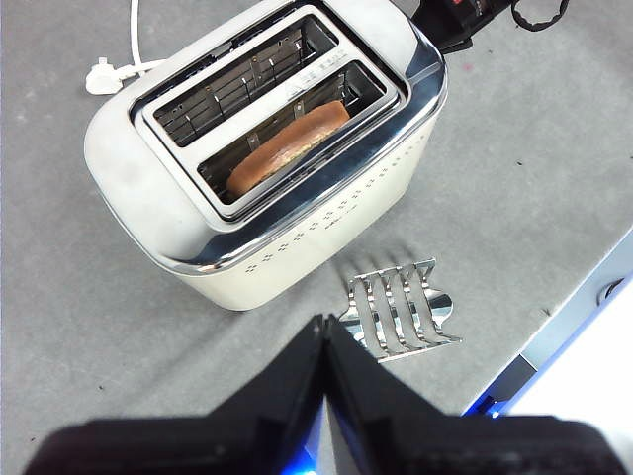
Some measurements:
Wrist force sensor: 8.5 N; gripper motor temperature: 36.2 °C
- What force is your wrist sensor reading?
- My wrist force sensor reads 8.5 N.
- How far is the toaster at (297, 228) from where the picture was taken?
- approx. 29.8 centimetres
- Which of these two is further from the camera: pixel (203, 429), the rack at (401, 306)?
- the rack at (401, 306)
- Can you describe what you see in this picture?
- A cream and silver toaster with a piece of bread in one slot stands on a grey surface, with a white plug behind it and a small metal rack in front, while dark gripper fingers show at the bottom.
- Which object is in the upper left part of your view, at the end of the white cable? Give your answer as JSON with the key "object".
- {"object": "plug"}
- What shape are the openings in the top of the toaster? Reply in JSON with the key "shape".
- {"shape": "rectangular"}
